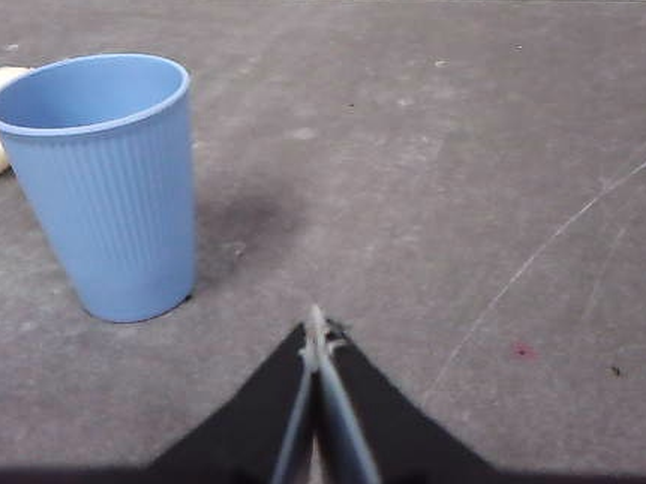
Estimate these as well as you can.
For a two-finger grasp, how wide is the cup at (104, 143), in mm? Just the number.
69
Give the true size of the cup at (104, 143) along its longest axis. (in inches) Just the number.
4.8
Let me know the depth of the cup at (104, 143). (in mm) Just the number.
258
